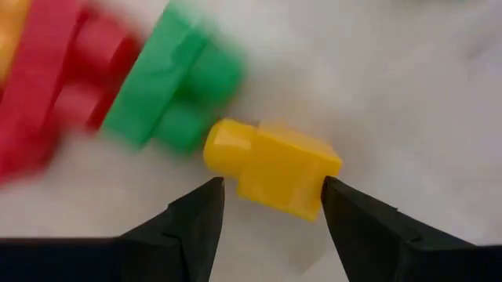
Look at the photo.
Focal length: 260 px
**If the green block at (176, 93) started tipping sideways toward the yellow block at (274, 169), which side of the green block at (176, 93), left or right as the camera sees it, would need a brace?**
Right

**The arm nudges the yellow block at (274, 169) directly toward the green block at (176, 93). In which image direction does the yellow block at (274, 169) move, right or left?**
Left

**If a waterline drawn on the image rose steadily from its bottom edge, which of the green block at (176, 93) or the yellow block at (274, 169) would it reach first?**
The yellow block

